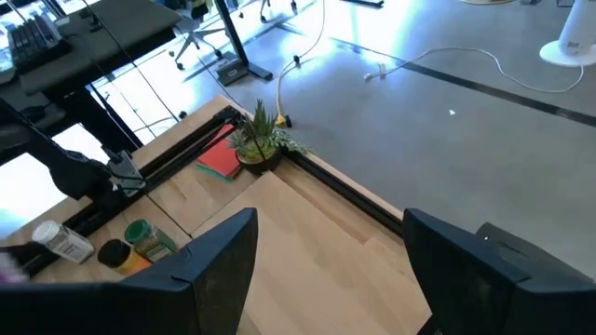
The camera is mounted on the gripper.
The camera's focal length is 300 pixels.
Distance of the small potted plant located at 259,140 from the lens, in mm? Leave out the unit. 646
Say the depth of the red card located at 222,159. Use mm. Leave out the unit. 727
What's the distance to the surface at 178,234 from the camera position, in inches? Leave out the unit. 24.8
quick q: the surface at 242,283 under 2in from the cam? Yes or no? no
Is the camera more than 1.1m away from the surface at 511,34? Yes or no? yes
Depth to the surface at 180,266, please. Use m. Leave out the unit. 0.064
